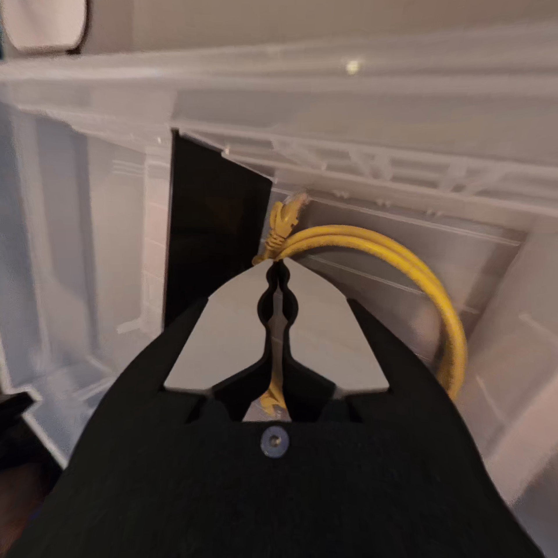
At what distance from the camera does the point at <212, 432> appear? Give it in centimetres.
5.0 cm.

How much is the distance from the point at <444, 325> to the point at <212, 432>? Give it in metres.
0.125 m.

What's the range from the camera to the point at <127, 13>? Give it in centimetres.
18.2 cm.

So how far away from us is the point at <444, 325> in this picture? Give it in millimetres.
123 mm.

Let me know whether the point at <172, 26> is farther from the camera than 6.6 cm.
Yes.

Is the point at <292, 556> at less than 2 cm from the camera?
No.

